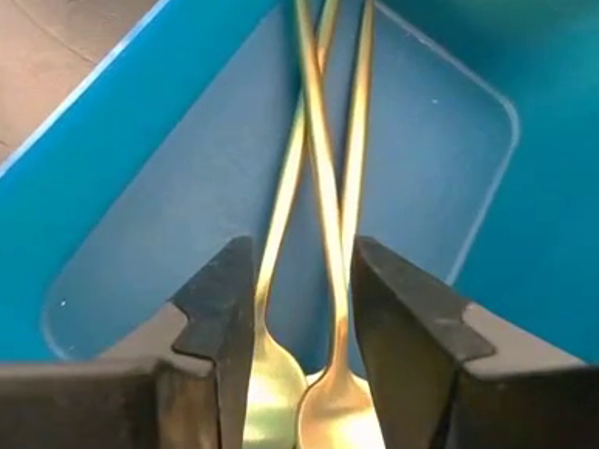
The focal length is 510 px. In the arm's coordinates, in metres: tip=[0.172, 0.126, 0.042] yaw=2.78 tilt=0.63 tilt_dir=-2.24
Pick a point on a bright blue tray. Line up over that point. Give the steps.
Bright blue tray: at (571, 178)
Where the gripper would land: (253, 275)
Gap right in the image ≈ 0.101 m
Gap up in the image ≈ 0.032 m
Image right, in the arm's axes = (cos(yaw), sin(yaw)) = (cos(2.78), sin(2.78)) = (-0.935, 0.354)
Image up, in the arm's axes = (-sin(yaw), cos(yaw)) = (-0.354, -0.935)
Move = gap right × image right + gap up × image up = 0.101 × (-0.935, 0.354) + 0.032 × (-0.354, -0.935) = (-0.106, 0.006) m
New position = tip + move = (0.172, 0.126) + (-0.106, 0.006) = (0.066, 0.132) m
Distance to move = √((-0.106)² + 0.006²) = 0.106 m
Lined up before the move (within 0.02 m)? 0.106 ≥ 0.02, so no
